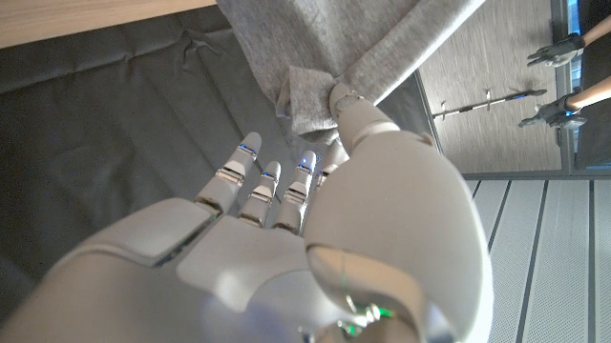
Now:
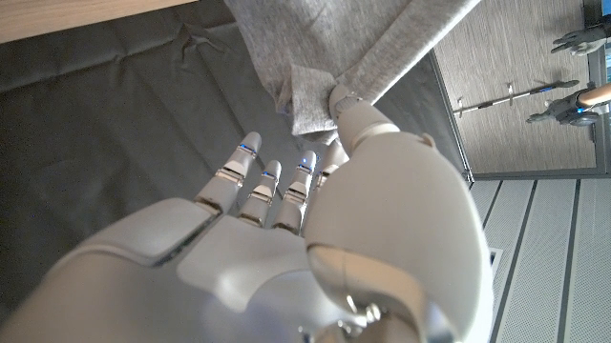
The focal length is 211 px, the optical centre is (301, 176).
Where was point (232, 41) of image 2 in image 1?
[229, 45]
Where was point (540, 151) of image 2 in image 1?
[514, 153]
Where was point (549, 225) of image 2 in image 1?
[519, 222]
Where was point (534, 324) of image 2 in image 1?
[500, 310]
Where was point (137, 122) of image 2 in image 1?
[144, 116]
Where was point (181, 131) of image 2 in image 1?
[182, 124]
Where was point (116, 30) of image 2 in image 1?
[126, 33]
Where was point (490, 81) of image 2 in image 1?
[470, 87]
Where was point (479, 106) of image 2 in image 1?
[460, 110]
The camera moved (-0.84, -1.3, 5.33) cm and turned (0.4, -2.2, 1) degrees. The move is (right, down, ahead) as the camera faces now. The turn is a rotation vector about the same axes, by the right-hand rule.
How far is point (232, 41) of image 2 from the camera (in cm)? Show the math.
Same point in image 1: (229, 45)
Lens distortion: small, but non-square pixels can throw off triangulation
Depth by eye ≈ 42.2 cm
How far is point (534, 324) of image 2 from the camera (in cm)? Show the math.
Same point in image 1: (500, 310)
Lens distortion: small, but non-square pixels can throw off triangulation
Depth by eye ≈ 96.8 cm
